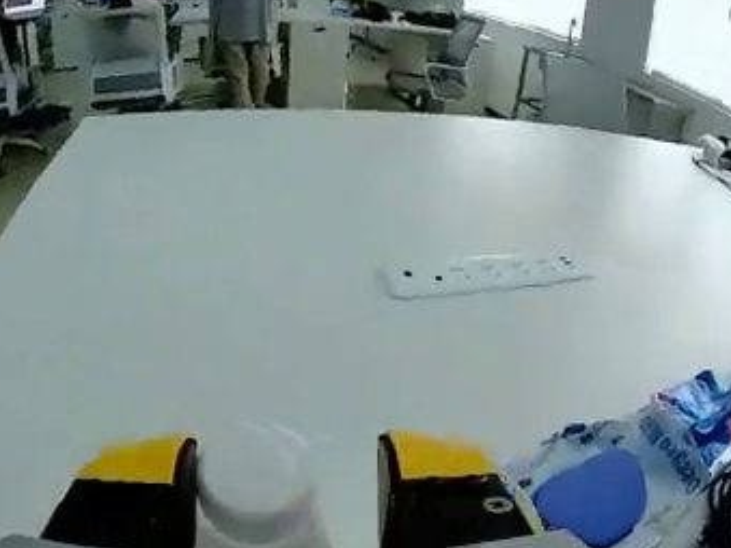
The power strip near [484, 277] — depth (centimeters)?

50.4 centimeters

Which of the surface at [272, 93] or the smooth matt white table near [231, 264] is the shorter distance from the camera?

the smooth matt white table near [231, 264]

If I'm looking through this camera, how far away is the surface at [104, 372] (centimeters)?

31.5 centimeters

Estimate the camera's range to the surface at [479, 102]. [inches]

142.5 inches

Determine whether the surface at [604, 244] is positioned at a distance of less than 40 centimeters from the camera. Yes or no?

no

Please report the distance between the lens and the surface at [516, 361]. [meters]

0.403 meters

